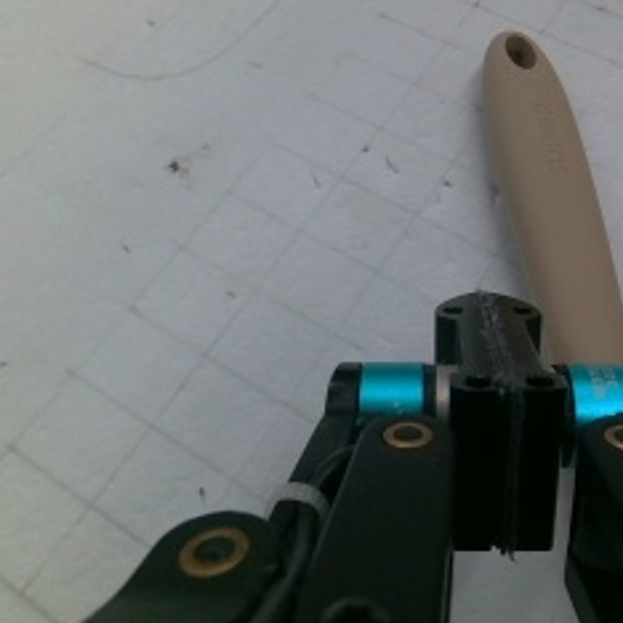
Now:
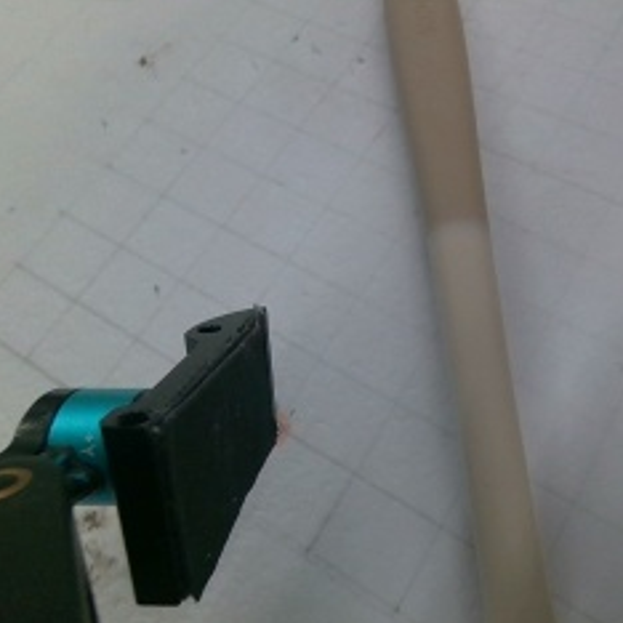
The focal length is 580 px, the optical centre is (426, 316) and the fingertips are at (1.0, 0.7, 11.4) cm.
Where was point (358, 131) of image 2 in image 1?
[452, 280]
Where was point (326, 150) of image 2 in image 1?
[413, 303]
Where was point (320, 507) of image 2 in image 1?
out of view
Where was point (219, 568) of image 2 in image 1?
out of view
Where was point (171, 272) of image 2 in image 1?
[221, 469]
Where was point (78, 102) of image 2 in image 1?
[91, 216]
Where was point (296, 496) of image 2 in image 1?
out of view
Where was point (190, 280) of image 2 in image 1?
[247, 481]
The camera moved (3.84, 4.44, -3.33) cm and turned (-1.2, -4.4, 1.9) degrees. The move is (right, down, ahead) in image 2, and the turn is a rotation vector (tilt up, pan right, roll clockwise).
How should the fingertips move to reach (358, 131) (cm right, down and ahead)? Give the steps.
Match in image 1: (452, 280)
Lens distortion: small
Corrected for the turn = (452, 280) rotated by (1.2, 4.4, -1.9) degrees = (496, 266)
Parallax in x = 496 − 358 = 138 px
Pixels from centre = 496 − 426 = 70 px
Depth = (focal length × move right − pixels from centre × move ahead) / parallax = (580 × 3.84 − 70 × (-3.33)) / 138 = (2227.2 − (-233.1)) / 138 = 2460.3 / 138 = 17.8 cm
Right of the camera = (x − centre x) × depth / focal length = (358 − 426) × 17.8 / 580 = -2.1 cm
Down from the camera = (y − centre y) × depth / focal length = (131 − 316) × 17.8 / 580 = -5.7 cm
From the fingertips = (right, down, depth) − fingertips = (-2.1, -5.7, 17.8) − (1.0, 0.7, 11.4) = (-3.1, -6.4, 6.4) cm
Between the fingers? no
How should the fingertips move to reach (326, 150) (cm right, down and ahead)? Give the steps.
Match in image 1: (413, 303)
Lens distortion: small
Corrected for the turn = (413, 303) rotated by (1.2, 4.4, -1.9) degrees = (457, 291)
Parallax in y = 291 − 150 = 141 px
Pixels from centre = 291 − 316 = -25 px
Depth = (focal length × move down − pixels from centre × move ahead) / parallax = (580 × 4.44 − (-25) × (-3.33)) / 141 = (2575.2 − 83.25) / 141 = 2491.95 / 141 = 17.7 cm
Right of the camera = (x − centre x) × depth / focal length = (326 − 426) × 17.7 / 580 = -3.1 cm
Down from the camera = (y − centre y) × depth / focal length = (150 − 316) × 17.7 / 580 = -5.1 cm
From the fingertips = (right, down, depth) − fingertips = (-3.1, -5.1, 17.7) − (1.0, 0.7, 11.4) = (-4.1, -5.8, 6.3) cm
Between the fingers? no
